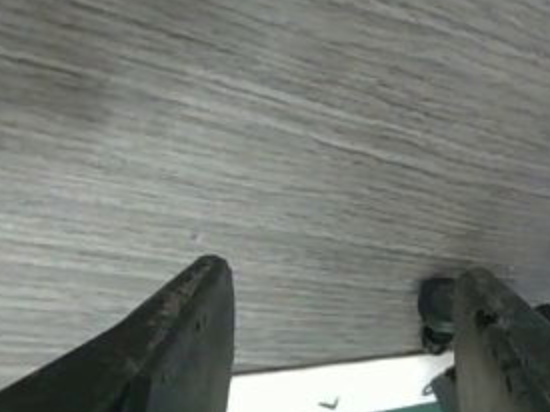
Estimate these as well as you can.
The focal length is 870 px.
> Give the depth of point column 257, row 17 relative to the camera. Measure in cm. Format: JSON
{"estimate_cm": 16.6}
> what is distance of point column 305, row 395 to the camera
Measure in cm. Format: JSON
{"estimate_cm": 23.2}
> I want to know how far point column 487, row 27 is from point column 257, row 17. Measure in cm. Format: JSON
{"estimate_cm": 5.9}
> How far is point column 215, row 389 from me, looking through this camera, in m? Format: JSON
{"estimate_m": 0.128}
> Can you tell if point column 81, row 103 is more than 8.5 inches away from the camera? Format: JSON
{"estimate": false}
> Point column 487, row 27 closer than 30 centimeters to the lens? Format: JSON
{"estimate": true}
